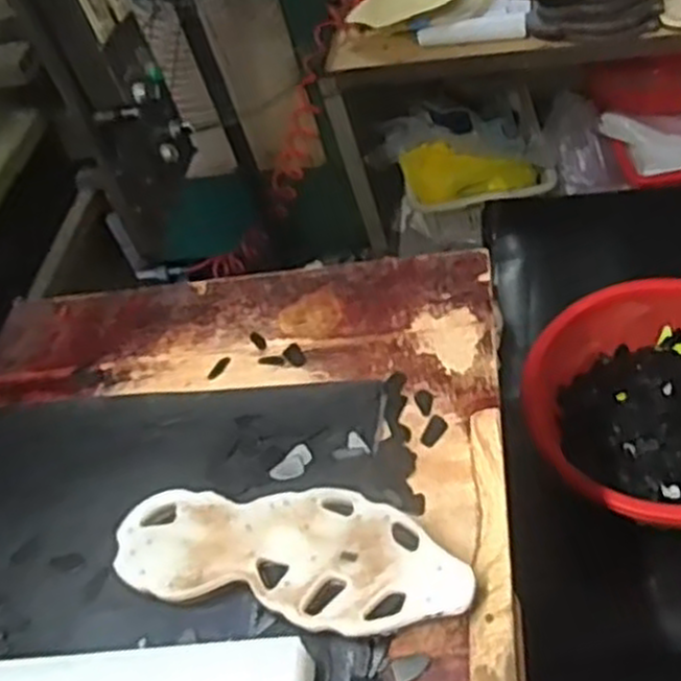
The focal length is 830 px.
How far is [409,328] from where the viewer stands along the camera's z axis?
816mm

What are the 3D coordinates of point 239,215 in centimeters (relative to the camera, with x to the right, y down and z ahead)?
(-23.6, -31.7, 216.4)

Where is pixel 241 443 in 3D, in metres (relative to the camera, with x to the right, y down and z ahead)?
(-0.079, 0.087, 0.767)

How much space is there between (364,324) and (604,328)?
0.50 m

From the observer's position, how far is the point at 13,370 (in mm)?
912

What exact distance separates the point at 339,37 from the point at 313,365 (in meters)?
1.03

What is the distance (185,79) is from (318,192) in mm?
402

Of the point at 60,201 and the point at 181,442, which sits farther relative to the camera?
the point at 60,201

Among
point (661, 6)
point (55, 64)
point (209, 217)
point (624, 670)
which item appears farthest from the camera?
point (209, 217)

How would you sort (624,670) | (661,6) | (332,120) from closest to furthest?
(624,670) → (661,6) → (332,120)

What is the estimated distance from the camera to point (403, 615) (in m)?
0.59

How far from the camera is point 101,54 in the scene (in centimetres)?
110.0

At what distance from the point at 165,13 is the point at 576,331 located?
91.1 cm

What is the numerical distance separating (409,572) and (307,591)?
7.4 cm

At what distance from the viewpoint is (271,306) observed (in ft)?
2.90

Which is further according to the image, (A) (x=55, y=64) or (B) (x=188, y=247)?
(B) (x=188, y=247)

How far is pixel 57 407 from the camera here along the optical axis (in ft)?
2.79

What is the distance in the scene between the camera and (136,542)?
689 millimetres

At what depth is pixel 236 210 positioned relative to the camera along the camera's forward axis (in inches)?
84.99

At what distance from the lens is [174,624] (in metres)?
0.65

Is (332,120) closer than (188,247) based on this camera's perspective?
Yes

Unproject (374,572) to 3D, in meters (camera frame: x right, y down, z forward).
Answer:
(0.028, 0.164, 0.615)

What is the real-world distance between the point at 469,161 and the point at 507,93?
0.41 meters
